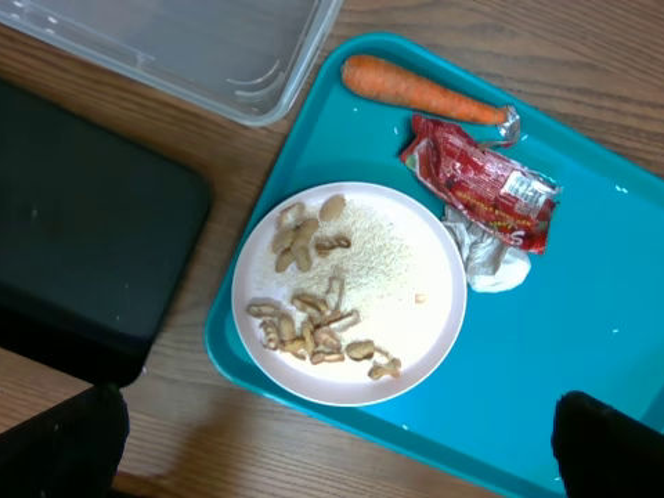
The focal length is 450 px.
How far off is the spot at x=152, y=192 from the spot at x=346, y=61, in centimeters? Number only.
18
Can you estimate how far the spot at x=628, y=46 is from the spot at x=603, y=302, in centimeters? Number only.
21
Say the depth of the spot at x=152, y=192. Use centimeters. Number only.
36
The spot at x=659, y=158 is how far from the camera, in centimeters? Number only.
36
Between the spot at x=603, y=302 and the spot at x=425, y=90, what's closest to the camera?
spot at x=425, y=90
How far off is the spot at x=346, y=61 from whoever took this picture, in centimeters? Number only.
32
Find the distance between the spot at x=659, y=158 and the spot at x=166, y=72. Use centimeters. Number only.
40
